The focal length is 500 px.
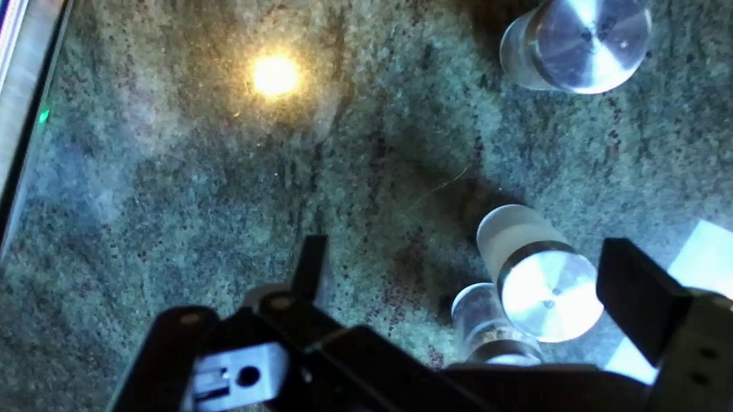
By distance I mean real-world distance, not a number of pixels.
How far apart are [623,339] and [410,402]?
29.7cm

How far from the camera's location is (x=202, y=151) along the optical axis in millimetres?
320

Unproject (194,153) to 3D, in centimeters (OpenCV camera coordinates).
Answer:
(-11.0, -3.3, 32.0)

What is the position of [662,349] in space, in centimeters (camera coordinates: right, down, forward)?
(7.4, 3.6, 12.5)

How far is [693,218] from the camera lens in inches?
11.93

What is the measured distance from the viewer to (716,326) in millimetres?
107

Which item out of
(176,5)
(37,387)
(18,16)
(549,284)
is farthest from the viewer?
(37,387)

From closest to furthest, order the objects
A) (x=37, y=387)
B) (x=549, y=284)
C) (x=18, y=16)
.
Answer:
(x=549, y=284), (x=18, y=16), (x=37, y=387)

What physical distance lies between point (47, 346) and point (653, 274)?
39.1cm

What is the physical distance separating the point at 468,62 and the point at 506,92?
0.094ft

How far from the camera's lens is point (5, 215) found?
37.4 centimetres

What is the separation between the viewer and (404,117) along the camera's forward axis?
30.5 centimetres

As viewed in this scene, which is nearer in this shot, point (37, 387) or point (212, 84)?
point (212, 84)

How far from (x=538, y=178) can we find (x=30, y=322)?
0.362m

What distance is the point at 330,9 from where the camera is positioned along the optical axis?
29.4 centimetres

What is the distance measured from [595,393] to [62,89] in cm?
34.2

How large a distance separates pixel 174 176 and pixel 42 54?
0.121 meters

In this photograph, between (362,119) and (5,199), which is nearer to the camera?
(362,119)

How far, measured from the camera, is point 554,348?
33.0 cm

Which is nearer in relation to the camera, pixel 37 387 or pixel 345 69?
pixel 345 69

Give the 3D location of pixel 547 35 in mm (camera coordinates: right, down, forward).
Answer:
(74, -70, 204)

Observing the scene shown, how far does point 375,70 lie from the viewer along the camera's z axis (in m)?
0.300

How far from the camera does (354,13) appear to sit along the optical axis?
294 millimetres
